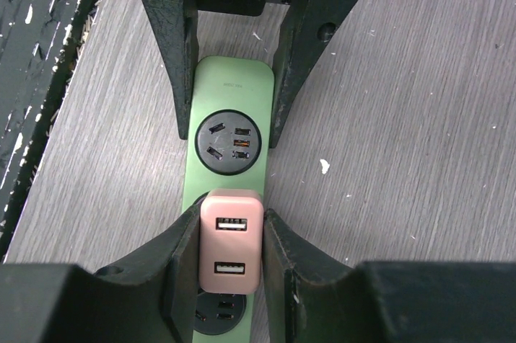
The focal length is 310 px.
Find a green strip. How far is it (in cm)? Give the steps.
Position in the image: (234, 81)
Edge pixels: (188, 132), (268, 139)
Apparent size = sqrt((268 - 188)^2 + (139 - 132)^2) = 80 px
Real size ≈ 4.4 cm
Distance from the camera = focal length * real size / apparent size = 310 * 4.4 / 80 = 17.1 cm
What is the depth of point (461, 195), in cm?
22.5
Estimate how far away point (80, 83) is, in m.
0.219
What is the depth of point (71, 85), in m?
0.219
